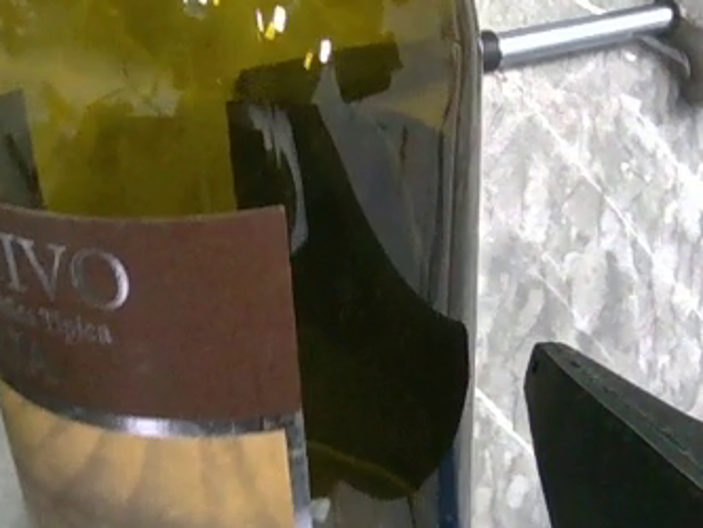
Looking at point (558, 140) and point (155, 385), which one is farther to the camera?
point (558, 140)

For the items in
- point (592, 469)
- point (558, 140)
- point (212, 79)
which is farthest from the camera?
point (558, 140)

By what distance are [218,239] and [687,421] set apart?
0.058m

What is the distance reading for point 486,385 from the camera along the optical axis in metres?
0.281

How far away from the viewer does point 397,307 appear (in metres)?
0.115

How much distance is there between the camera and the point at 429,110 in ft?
0.367

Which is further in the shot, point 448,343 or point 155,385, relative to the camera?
point 448,343

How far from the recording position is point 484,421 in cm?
28.0

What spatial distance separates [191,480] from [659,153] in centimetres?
23.8

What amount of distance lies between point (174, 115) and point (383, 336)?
38mm

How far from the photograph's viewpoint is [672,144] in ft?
1.018

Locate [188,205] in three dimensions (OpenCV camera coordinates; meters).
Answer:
(-0.018, -0.006, 0.098)

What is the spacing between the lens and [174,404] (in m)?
0.107

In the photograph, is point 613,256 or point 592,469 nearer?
point 592,469

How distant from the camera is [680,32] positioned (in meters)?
0.297

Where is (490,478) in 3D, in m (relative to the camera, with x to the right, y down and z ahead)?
(0.041, 0.064, 0.281)

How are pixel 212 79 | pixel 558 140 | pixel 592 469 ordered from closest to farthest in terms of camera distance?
pixel 212 79 → pixel 592 469 → pixel 558 140

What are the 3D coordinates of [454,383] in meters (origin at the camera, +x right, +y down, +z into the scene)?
(0.015, 0.017, 0.133)

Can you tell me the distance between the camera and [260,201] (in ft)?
0.327

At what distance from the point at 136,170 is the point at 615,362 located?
0.231m

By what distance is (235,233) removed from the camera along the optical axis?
0.099 meters

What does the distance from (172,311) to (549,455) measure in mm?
65

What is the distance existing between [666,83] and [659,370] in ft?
0.311
